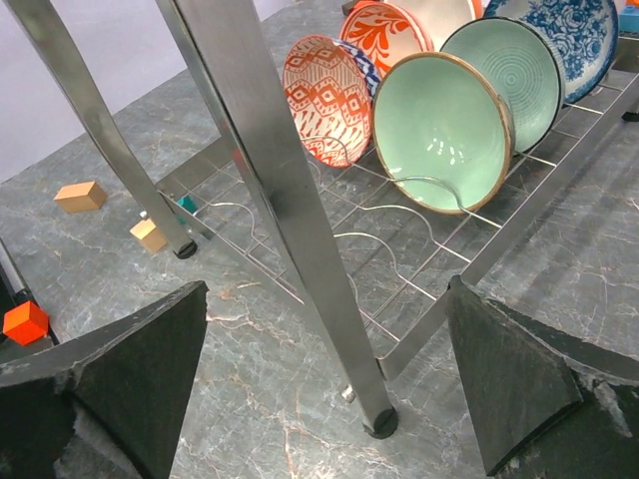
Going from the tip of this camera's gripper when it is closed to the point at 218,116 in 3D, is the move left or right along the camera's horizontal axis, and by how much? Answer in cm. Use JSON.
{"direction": "left", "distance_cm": 2.9}

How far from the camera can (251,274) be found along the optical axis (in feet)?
1.30

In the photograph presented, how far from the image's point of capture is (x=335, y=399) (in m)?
0.30

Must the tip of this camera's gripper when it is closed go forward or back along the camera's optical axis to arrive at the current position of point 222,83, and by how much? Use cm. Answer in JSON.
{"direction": "back", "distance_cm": 4.1}

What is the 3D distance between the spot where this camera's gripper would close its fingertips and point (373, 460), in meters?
0.17

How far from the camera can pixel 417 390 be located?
0.29 meters

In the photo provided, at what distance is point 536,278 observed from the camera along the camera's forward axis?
0.32m

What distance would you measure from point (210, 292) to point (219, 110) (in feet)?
1.00

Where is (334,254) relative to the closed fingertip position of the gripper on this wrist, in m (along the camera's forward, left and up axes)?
(0.019, -0.004, 0.011)

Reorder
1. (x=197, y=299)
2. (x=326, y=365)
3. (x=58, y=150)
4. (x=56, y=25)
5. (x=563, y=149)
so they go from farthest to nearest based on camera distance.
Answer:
(x=58, y=150) → (x=563, y=149) → (x=326, y=365) → (x=56, y=25) → (x=197, y=299)

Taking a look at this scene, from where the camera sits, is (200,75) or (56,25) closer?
(200,75)

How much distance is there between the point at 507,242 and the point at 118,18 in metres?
0.74

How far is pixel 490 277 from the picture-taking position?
33.1cm

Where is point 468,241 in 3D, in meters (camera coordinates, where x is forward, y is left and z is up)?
(0.359, -0.126, -0.002)

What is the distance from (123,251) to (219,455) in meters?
0.26

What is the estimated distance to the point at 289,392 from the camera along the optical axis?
1.026ft

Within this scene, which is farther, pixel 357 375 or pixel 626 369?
pixel 357 375

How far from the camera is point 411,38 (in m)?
0.42

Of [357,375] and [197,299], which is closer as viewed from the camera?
[197,299]

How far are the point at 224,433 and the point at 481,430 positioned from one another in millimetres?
237

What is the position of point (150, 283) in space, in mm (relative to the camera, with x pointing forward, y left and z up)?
(425, 165, -44)

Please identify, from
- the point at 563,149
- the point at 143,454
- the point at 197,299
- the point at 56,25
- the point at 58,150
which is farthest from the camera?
the point at 58,150

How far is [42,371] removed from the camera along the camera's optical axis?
74 mm

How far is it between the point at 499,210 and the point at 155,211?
1.011 feet

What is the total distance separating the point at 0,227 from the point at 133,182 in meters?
0.33

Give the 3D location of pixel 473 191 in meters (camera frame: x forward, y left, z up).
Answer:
(0.322, -0.116, 0.036)

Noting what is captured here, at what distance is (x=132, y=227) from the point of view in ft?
1.63
